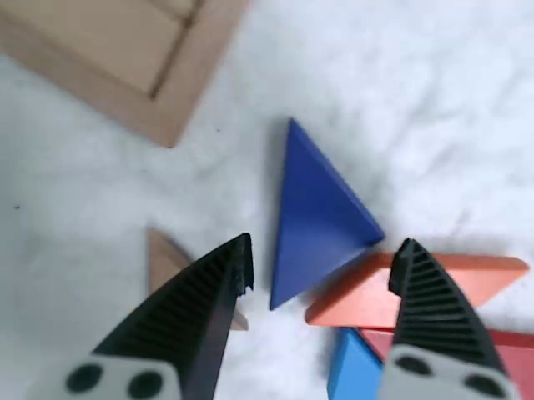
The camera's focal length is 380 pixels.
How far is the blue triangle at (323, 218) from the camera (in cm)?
12.4
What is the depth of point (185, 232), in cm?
13.2
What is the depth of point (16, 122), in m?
0.120
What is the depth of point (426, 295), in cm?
9.5
